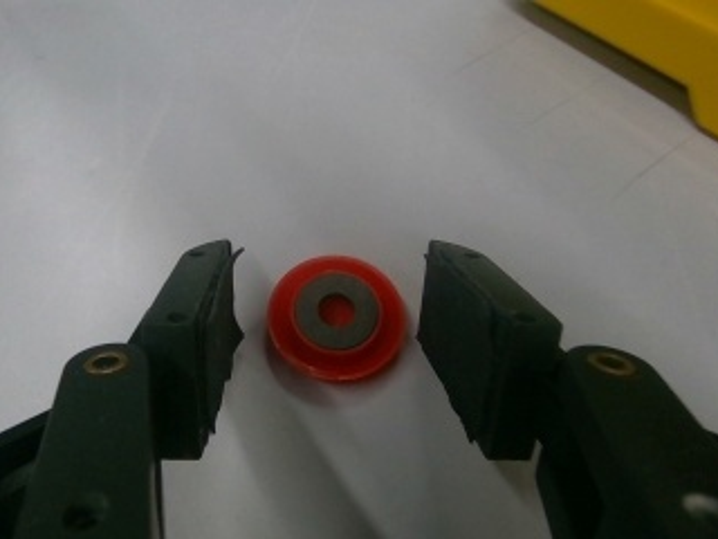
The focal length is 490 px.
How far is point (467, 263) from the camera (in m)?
0.085
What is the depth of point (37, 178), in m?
0.137
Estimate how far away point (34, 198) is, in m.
0.133
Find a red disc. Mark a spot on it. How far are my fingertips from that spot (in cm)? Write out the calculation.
Where the fingertips would meet: at (329, 297), depth ≈ 11.2 cm
Red disc: at (335, 308), depth ≈ 10.7 cm
Ahead = object depth - fingertip depth = 10.7 - 11.2 = -0.5 cm
Right of the fingertips ≈ 0.1 cm
Down from the fingertips ≈ 0.2 cm
Total distance = √(ahead² + right² + down²) = √((-0.5)² + 0.1² + 0.2²) = 0.5 cm
